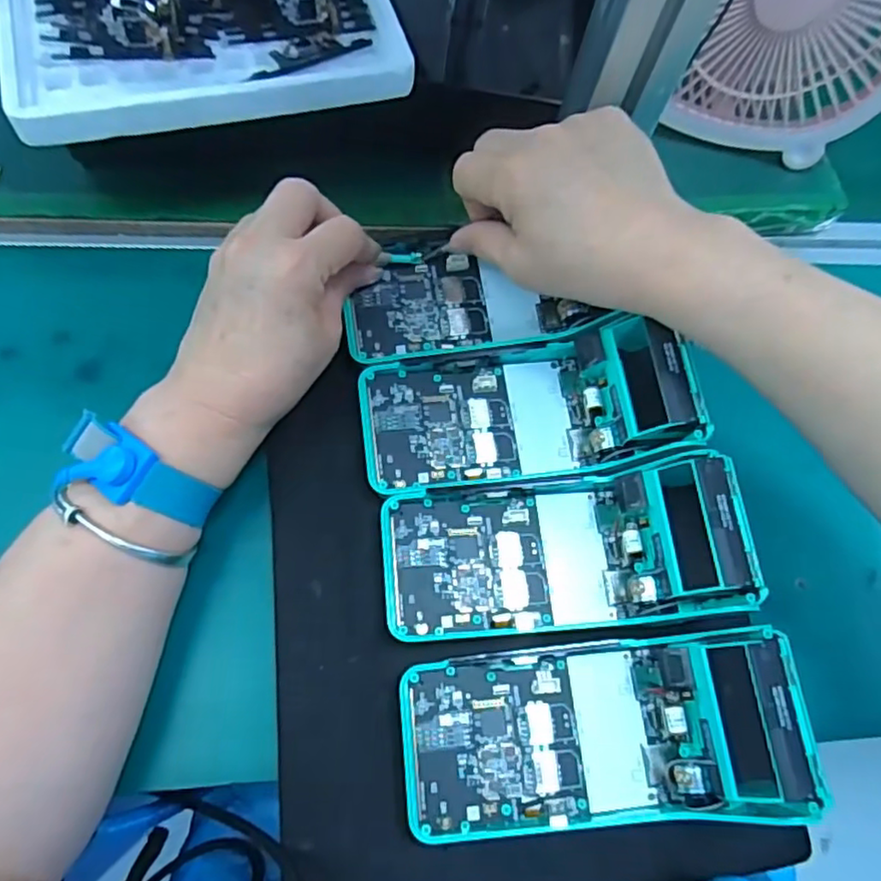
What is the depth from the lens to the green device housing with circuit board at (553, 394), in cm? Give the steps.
Edge pixels: (364, 443), (695, 378)
Real span across the view ≈ 17.5 cm
Span in the image = √((695 − 364)² + (443 − 378)²) = 337 px
Focal length ≈ 640 px
Depth = focal length × real span / span in the image = 640 × 17.5 / 337 = 33.2 cm
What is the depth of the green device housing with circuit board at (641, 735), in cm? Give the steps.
Edge pixels: (402, 751), (809, 724)
Real span across the view ≈ 18.0 cm
Span in the image = √((809 − 402)² + (751 − 724)²) = 408 px
Depth = focal length × real span / span in the image = 640 × 18.0 / 408 = 28.2 cm
